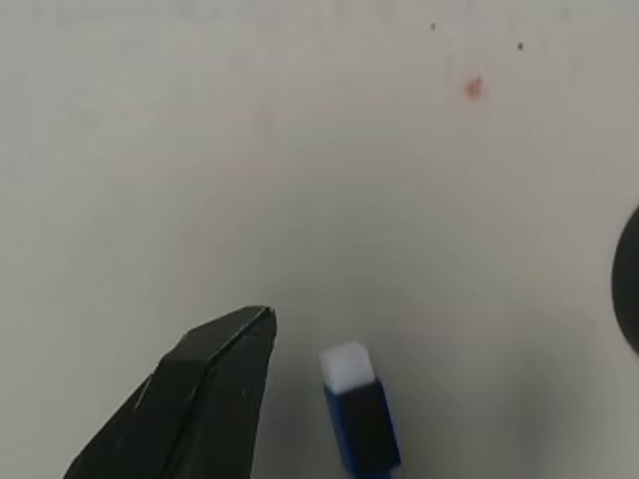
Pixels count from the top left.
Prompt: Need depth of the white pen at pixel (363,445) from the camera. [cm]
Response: 17.8cm.

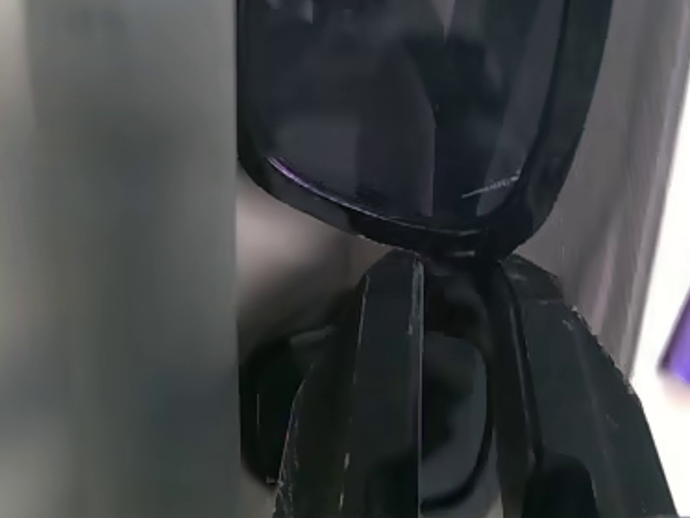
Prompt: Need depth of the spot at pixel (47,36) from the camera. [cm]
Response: 10.2cm.

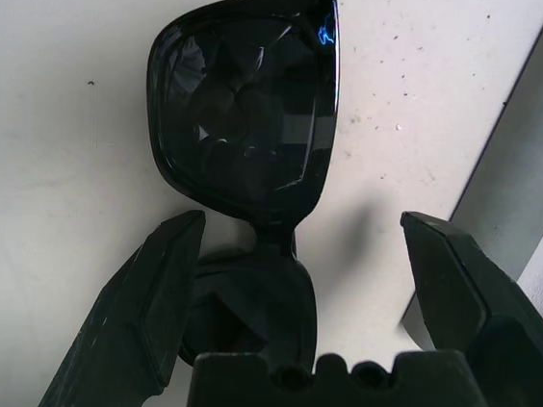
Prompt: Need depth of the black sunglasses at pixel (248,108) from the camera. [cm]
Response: 10.5cm.

